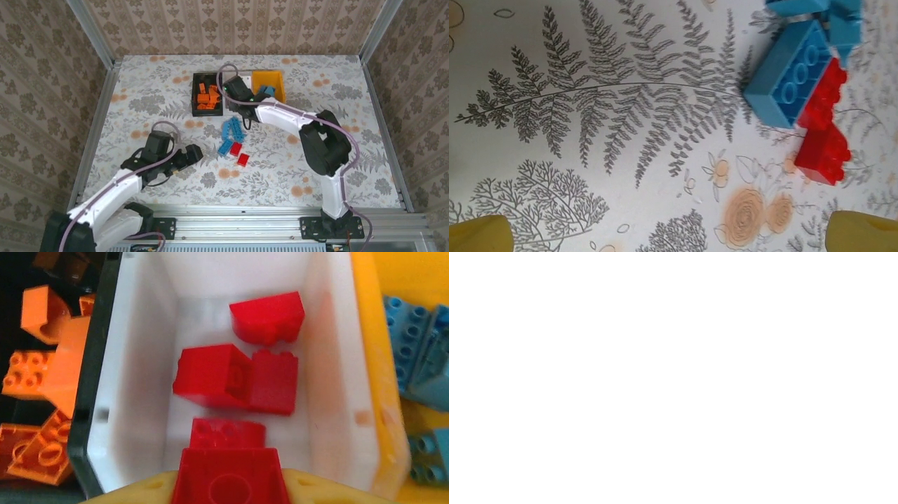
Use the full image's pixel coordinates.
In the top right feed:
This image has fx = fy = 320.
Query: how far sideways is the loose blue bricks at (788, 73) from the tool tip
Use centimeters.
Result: Close to 7.3 centimeters to the right.
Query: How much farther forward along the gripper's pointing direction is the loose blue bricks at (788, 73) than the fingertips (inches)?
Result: About 4.4 inches along the axis.
